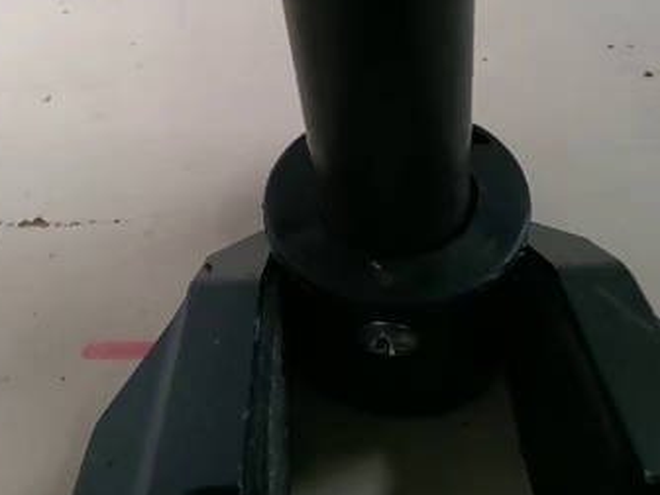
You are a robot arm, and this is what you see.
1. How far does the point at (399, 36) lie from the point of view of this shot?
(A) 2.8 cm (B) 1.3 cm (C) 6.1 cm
(C)
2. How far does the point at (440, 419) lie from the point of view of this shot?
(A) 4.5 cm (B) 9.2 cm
(B)
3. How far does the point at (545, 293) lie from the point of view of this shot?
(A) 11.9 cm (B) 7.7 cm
(B)
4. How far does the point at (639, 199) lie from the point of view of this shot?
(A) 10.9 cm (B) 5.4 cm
(A)
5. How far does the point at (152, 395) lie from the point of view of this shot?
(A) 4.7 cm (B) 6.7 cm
(B)
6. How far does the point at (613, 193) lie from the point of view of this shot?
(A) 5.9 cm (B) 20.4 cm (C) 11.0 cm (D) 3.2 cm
(C)
